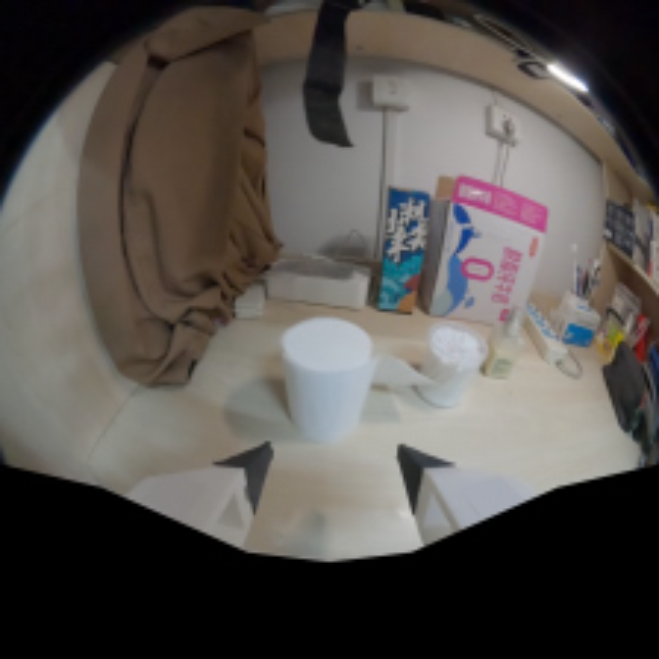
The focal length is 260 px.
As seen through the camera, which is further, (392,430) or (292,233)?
(292,233)

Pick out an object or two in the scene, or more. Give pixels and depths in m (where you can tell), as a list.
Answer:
- pale wooden desk (560, 442)
- pink-and-white box (489, 251): 0.385 m
- brown cloth (177, 222): 0.250 m
- translucent cup (451, 363): 0.261 m
- flat white box (316, 280): 0.476 m
- blue carton (407, 248): 0.411 m

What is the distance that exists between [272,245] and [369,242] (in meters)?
0.268

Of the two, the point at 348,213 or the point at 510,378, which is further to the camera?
the point at 348,213

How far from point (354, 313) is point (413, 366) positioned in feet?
0.550

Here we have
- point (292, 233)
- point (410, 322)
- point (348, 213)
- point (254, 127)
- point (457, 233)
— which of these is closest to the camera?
point (254, 127)

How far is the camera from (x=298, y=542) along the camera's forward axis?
6.38 inches

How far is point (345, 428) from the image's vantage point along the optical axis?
253mm

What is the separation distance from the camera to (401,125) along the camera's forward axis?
0.422 m

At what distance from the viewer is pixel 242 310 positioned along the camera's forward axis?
451 mm

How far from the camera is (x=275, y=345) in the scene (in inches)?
15.48

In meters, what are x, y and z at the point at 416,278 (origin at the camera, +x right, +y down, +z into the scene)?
(0.156, -0.096, 0.439)

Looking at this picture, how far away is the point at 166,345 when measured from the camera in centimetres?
29.8

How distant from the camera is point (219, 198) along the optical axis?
0.930ft

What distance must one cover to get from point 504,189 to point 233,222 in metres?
0.460

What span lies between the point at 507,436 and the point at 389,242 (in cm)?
35.0

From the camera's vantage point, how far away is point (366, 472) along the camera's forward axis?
22.6 centimetres

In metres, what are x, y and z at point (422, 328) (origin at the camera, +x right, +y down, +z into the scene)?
(0.169, -0.006, 0.451)
